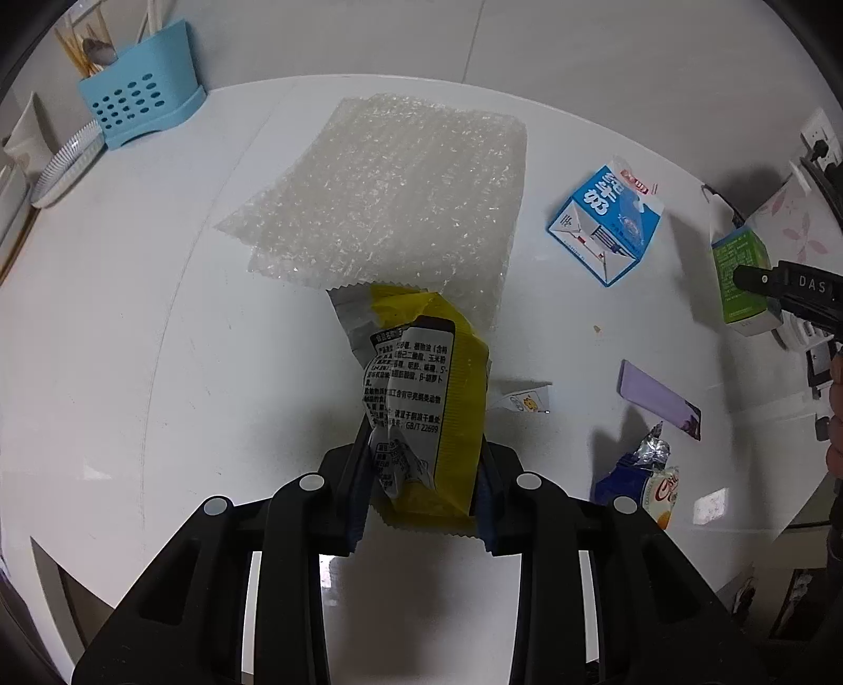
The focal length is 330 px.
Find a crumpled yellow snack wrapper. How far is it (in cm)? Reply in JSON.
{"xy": [422, 411], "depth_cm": 8.5}
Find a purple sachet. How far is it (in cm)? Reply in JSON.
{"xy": [659, 398], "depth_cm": 18.8}
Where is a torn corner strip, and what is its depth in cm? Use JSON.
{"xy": [522, 401], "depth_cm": 17.9}
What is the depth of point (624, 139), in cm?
30.6
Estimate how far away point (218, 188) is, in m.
0.205
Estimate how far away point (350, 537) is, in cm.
6.3
